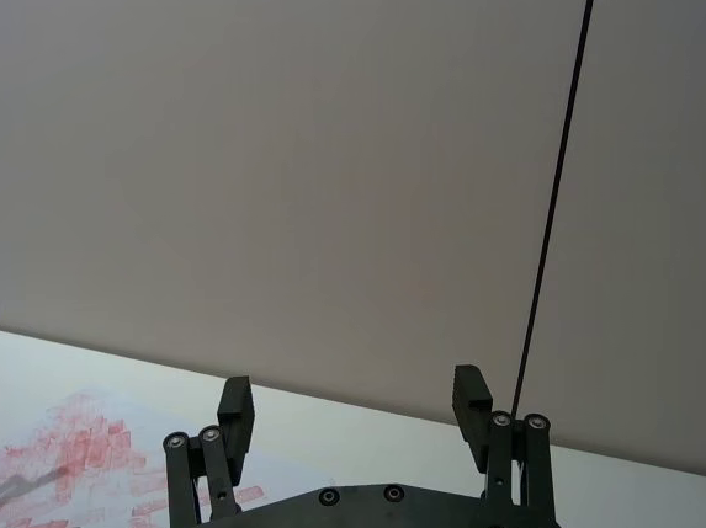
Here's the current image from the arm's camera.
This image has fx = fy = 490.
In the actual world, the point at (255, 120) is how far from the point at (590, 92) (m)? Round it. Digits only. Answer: 0.28
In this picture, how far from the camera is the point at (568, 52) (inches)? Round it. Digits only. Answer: 14
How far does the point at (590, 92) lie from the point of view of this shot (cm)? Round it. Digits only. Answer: 36
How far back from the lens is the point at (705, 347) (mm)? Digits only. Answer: 403
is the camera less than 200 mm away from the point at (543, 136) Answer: No
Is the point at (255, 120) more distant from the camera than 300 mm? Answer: Yes
